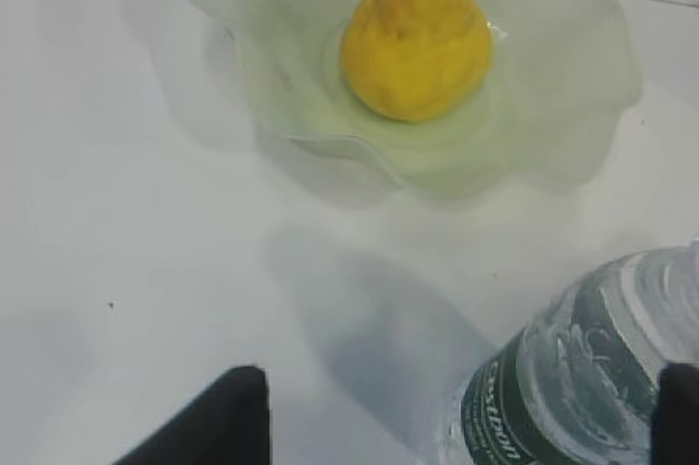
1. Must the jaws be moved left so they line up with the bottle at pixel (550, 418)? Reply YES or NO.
NO
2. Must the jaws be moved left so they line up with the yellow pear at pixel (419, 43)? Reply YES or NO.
YES
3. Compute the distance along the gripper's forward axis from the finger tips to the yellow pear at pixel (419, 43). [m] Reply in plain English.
Looking down the gripper's axis, the fingertips are behind the yellow pear at pixel (419, 43) by 0.251 meters.
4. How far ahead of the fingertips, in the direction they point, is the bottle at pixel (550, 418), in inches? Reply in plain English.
The forward distance from the fingertips along the gripper's axis to the bottle at pixel (550, 418) is 3.9 inches.
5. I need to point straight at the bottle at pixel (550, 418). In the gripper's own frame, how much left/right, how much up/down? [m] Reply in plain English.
To center the bottle at pixel (550, 418) on the tool axis, the gripper moves 0.028 meters to the right and 0.071 meters down.
